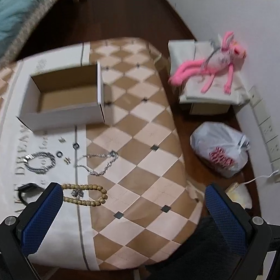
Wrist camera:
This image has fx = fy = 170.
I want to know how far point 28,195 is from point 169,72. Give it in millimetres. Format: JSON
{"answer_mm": 831}
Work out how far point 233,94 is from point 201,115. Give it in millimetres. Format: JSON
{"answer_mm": 219}
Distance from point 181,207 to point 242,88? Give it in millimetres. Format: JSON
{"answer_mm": 690}
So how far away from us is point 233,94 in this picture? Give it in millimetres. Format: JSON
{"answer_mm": 718}
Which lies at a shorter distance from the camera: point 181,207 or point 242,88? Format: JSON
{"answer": "point 181,207"}
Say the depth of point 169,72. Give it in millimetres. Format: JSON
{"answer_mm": 840}
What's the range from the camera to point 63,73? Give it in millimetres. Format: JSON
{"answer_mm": 339}
